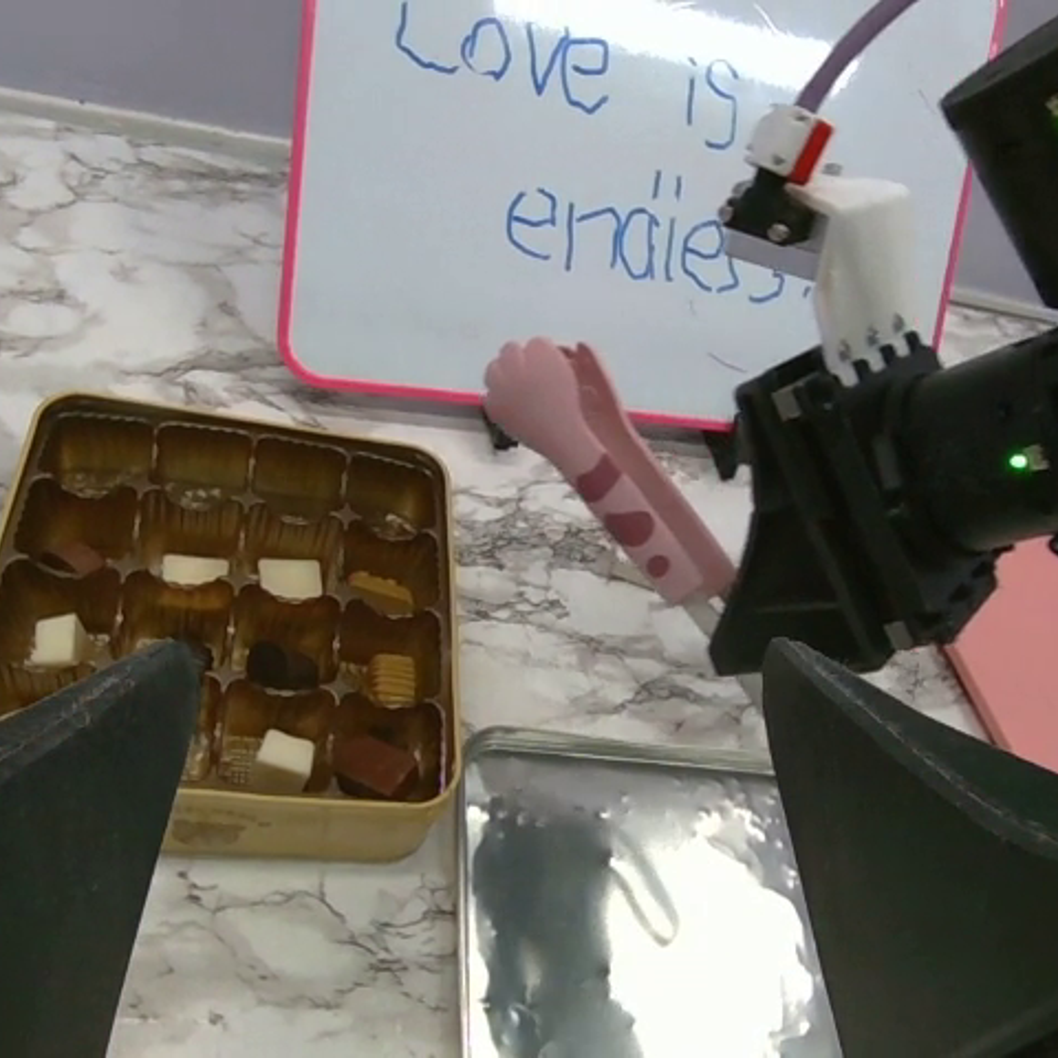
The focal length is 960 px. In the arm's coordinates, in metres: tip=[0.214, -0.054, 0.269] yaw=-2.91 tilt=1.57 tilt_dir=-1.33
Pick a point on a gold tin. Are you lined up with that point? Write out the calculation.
Gold tin: pixel (146, 483)
Where the gripper would land if it went straight down: (277, 1041)
Gap right in the image: about -0.092 m
Gap up in the image: about 0.193 m
Image right, in the arm's axes = (cos(yaw), sin(yaw)) = (cos(-2.91), sin(-2.91)) = (-0.973, -0.230)
Image up, in the arm's axes = (-sin(yaw), cos(yaw)) = (0.230, -0.973)
Move = gap right * image right + gap up * image up = -0.092 * (-0.973, -0.230) + 0.193 * (0.230, -0.973) = (0.134, -0.167) m
New position = tip + move = (0.214, -0.054) + (0.134, -0.167) = (0.348, -0.221) m
Distance to move = sqrt(0.134^2 + (-0.167)^2) = 0.214 m
Lined up (within 0.02 m)? 0.214 >= 0.02, so no
